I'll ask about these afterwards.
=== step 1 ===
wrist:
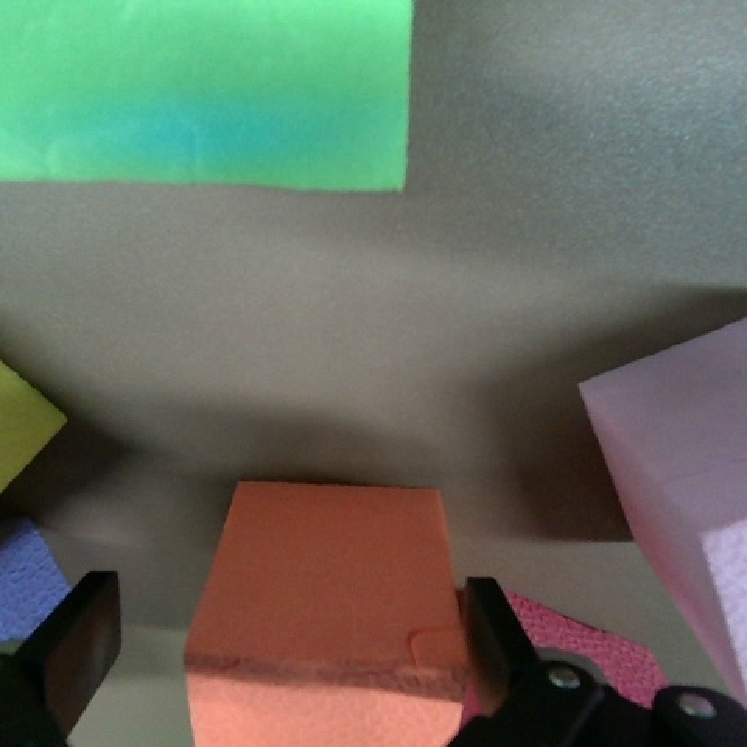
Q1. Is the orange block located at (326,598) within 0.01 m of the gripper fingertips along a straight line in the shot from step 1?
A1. no

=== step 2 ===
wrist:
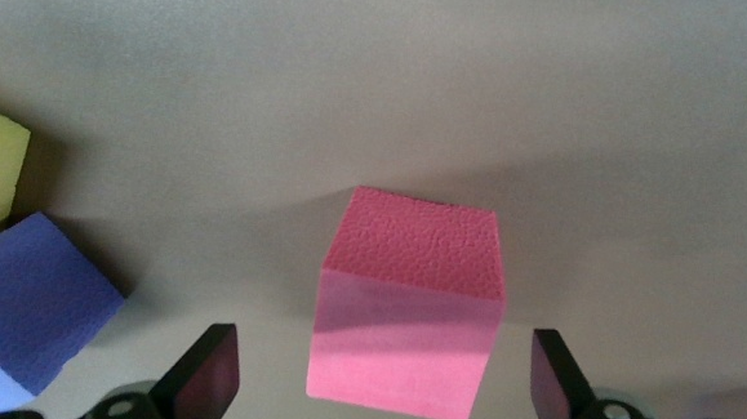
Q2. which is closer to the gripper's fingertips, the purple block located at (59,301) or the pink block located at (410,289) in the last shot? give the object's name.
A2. the pink block

